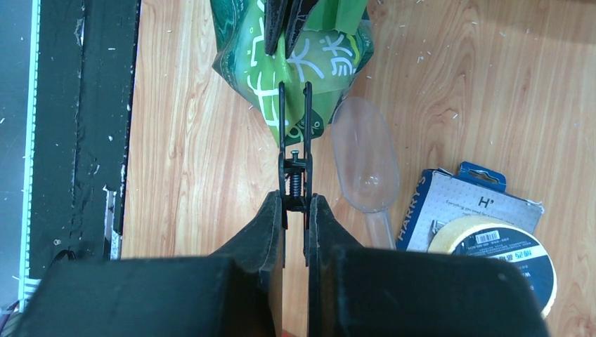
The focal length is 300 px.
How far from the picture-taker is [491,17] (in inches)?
12.64

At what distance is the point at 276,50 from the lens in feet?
0.55

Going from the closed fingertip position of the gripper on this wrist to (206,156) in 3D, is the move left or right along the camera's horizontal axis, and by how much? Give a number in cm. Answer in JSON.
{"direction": "left", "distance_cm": 9.9}

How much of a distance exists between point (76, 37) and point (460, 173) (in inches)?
18.29

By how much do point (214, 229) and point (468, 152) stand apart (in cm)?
30.6

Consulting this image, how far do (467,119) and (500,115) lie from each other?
3.6cm

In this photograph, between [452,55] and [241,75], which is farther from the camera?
[452,55]

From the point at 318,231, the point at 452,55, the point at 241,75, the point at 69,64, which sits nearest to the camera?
the point at 318,231

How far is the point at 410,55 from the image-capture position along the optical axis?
331 mm

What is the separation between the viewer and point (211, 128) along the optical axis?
35.5cm

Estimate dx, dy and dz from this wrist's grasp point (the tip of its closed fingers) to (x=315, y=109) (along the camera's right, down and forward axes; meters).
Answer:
(0.020, -0.055, 0.047)

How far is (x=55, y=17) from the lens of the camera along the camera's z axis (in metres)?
0.35

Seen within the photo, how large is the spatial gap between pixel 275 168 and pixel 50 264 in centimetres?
31.4

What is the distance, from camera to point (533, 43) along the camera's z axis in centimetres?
32.0

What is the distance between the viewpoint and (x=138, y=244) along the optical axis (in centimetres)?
37.4

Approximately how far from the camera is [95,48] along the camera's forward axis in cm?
35.6

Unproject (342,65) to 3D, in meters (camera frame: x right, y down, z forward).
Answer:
(0.033, -0.069, 0.206)

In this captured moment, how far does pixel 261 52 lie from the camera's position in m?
0.18

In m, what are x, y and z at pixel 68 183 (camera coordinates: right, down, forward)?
(-0.281, 0.021, 0.370)

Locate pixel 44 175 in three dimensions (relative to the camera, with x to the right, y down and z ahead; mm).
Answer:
(-312, 11, 371)

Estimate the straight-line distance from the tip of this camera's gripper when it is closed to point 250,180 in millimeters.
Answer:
212

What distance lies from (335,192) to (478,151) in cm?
16.5

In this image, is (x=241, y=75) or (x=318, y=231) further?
(x=241, y=75)

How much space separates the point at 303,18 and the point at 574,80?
34.2cm

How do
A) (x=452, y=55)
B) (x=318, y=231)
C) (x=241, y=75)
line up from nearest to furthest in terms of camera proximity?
(x=318, y=231)
(x=241, y=75)
(x=452, y=55)

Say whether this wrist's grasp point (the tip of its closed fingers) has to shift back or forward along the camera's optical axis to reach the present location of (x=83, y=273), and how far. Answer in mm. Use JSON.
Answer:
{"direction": "back", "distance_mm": 116}
